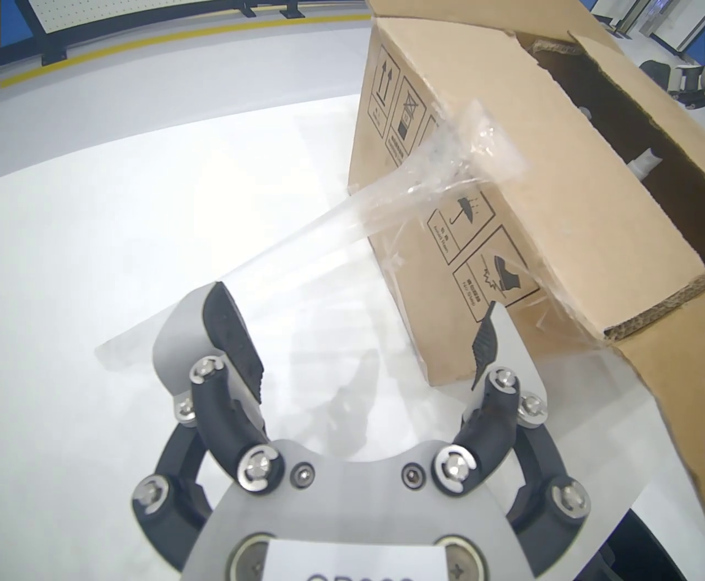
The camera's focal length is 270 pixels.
camera to the spot at pixel 261,44 distance pls
Reply in plain English. Its depth is about 151.6 cm.
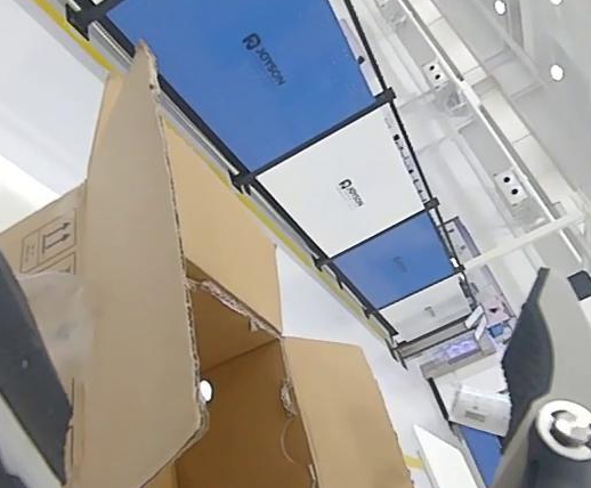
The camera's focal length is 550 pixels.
camera to the spot at pixel 508,184 distance pls
Reply in plain English. Its depth is about 864.7 cm.
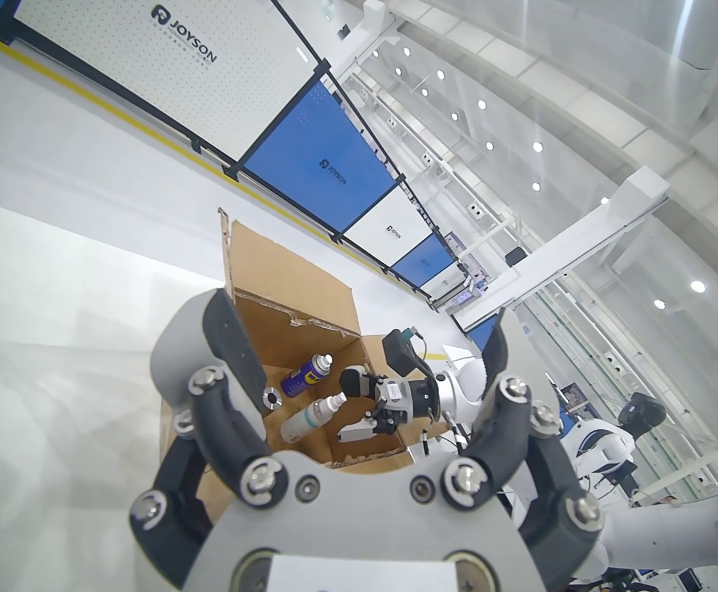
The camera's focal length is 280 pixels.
camera to the spot at pixel 439,133 distance pls
Reply in plain English. Its depth is about 860.5 cm.
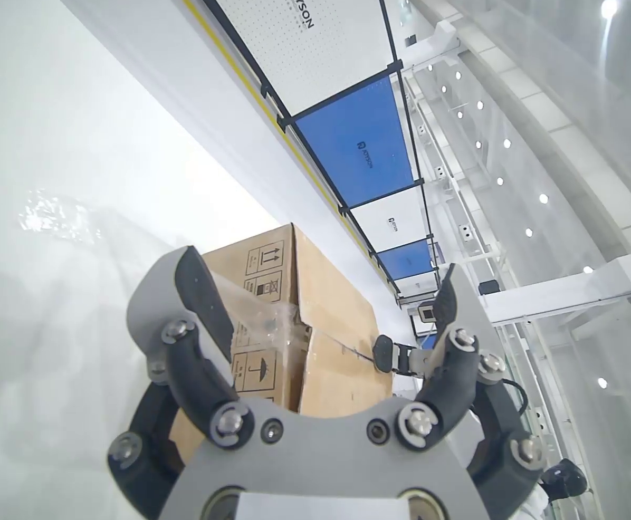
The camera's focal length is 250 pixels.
camera to the spot at pixel 432,142 distance pls
Reply in plain English. Its depth is about 825.7 cm.
